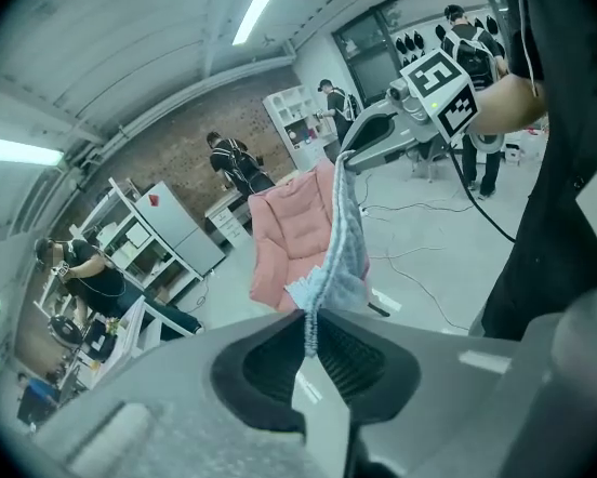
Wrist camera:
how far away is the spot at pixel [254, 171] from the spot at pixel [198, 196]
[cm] approximately 127.7 cm
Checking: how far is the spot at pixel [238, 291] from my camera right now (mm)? approximately 1784 mm
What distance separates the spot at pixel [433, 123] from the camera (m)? approximately 0.129 m
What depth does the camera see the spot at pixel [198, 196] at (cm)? approximately 253.9 cm
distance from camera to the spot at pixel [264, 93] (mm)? approximately 2468 mm
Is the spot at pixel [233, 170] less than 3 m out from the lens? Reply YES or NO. YES
